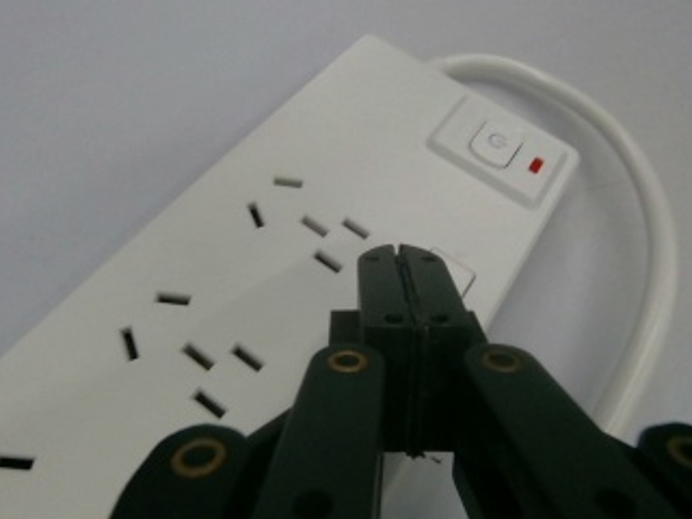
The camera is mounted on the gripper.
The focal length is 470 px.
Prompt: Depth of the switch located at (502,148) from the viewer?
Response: Depth: 14.3 cm.

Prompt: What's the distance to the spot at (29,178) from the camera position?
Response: Close to 15.1 cm.

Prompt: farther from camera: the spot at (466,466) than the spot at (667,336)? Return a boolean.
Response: False

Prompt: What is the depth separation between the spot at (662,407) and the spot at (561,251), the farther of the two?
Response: 2.1 cm behind.

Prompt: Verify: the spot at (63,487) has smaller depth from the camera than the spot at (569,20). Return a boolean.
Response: True

